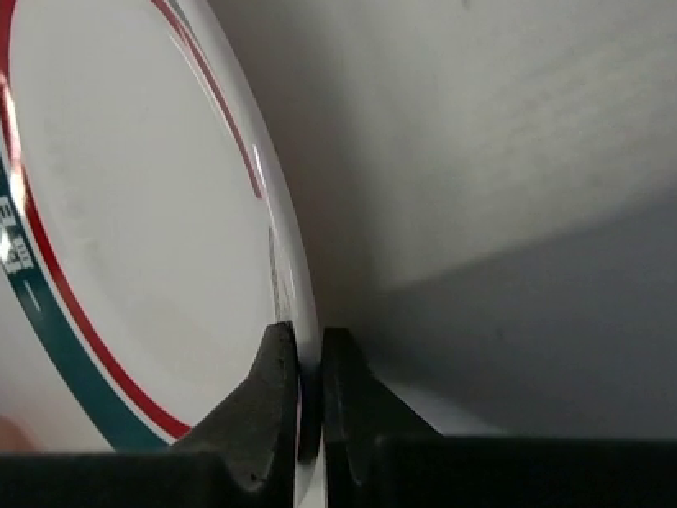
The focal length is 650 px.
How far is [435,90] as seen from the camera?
10.5 cm

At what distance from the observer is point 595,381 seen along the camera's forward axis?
0.10 m

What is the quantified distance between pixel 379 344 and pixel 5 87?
169mm

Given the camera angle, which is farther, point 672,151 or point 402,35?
point 402,35

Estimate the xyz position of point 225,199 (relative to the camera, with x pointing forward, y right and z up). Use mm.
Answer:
(152, -27, 13)

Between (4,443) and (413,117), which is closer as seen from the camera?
(413,117)

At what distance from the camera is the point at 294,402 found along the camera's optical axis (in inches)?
4.05

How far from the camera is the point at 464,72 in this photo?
101 mm

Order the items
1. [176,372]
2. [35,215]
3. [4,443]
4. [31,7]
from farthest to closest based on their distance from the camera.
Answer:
[4,443] > [35,215] > [176,372] > [31,7]

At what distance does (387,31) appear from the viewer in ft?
0.35

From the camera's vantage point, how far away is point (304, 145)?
0.13m

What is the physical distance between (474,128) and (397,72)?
0.055 feet

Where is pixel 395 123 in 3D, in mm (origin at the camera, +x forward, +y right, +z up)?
(113, 10, 23)

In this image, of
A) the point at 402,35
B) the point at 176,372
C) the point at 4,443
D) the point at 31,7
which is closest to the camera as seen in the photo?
the point at 402,35

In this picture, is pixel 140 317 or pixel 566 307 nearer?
pixel 566 307

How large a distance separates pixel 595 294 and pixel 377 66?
0.05 metres

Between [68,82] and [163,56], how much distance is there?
0.184 ft

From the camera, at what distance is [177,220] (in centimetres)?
17.1

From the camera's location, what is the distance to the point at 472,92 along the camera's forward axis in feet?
0.33

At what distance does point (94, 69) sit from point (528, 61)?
12.6 cm

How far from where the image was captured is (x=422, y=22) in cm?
10.2

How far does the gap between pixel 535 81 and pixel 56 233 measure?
0.20 metres

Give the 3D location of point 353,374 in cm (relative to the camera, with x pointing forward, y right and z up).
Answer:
(11.3, 0.3, -2.1)
